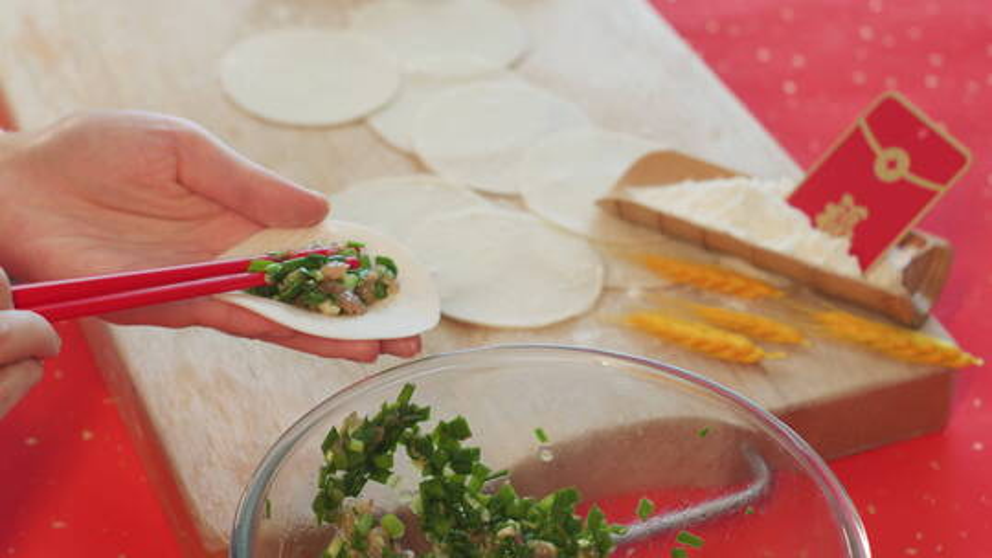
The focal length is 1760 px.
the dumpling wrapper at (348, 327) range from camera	68 cm
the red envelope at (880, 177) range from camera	78 cm
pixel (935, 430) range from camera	76 cm
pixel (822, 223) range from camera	79 cm
